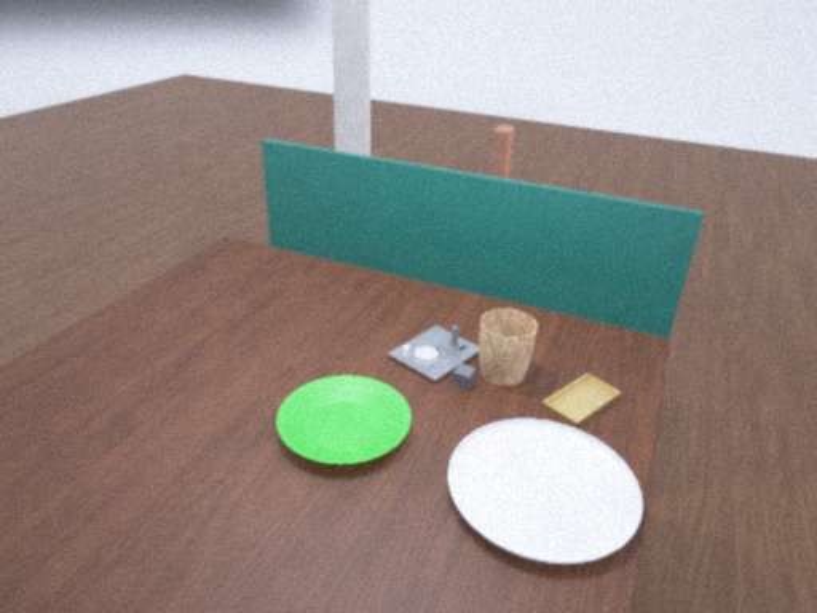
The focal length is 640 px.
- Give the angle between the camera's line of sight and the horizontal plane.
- approx. 30 deg
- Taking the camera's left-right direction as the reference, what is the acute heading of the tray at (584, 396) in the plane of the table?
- approx. 41 deg
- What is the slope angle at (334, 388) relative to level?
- approx. 25 deg
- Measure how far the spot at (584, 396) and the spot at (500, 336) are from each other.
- approx. 18 cm
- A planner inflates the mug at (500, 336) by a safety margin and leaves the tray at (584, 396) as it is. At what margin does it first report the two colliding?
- approx. 6 cm
